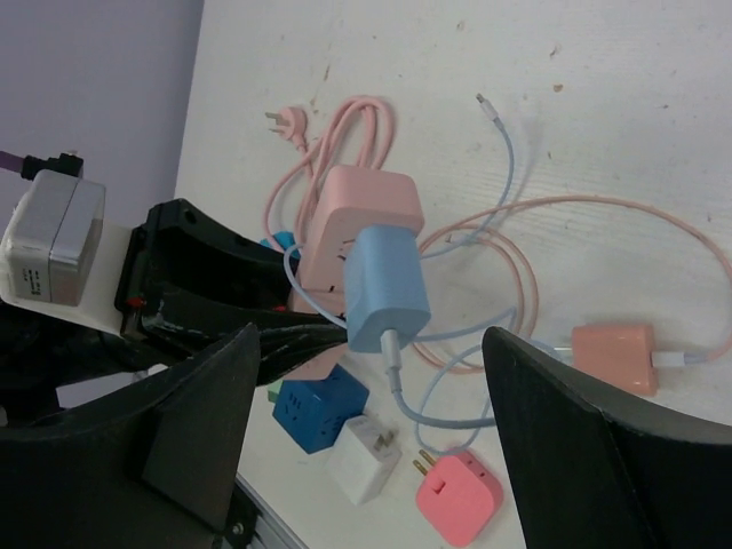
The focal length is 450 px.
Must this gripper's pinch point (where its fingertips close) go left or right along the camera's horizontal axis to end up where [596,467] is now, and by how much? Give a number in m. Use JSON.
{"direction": "right", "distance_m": 0.038}

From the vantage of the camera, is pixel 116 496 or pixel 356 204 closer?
pixel 116 496

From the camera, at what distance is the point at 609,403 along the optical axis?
0.082m

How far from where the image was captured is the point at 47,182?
0.564 ft

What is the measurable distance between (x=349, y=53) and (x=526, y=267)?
0.286 m

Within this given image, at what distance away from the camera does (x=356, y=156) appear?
44.2cm

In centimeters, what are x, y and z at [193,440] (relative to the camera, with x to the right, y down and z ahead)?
(-3.8, 3.4, 9.5)

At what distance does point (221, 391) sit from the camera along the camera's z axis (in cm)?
11.1

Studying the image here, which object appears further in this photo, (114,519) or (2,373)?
(2,373)

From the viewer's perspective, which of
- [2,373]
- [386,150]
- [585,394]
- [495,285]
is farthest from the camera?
[386,150]

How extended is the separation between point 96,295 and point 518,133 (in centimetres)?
29.3

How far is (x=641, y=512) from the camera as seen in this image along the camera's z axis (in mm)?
63

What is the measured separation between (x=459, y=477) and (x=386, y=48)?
0.382 meters

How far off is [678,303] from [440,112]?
0.756ft

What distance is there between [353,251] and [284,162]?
0.356m

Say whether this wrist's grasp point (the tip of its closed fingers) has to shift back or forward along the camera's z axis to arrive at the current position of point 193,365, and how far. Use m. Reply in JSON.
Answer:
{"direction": "back", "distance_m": 0.044}

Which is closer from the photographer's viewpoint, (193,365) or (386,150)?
(193,365)

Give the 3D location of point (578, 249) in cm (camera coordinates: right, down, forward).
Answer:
(13.9, -2.2, 30.6)

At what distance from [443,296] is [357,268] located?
0.197m

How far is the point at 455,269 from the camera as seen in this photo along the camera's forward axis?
370 mm

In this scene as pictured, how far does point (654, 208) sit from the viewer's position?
27.5 cm

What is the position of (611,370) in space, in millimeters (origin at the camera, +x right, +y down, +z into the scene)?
(142, 53, 269)

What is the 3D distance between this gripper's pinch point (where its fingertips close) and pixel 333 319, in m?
0.078

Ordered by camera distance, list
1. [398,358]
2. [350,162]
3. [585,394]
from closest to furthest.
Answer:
[585,394] → [398,358] → [350,162]

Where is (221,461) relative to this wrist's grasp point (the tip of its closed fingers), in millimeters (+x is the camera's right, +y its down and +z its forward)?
(-37, 27, -39)

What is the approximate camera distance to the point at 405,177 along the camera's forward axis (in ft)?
0.673

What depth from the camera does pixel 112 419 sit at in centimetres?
7.3
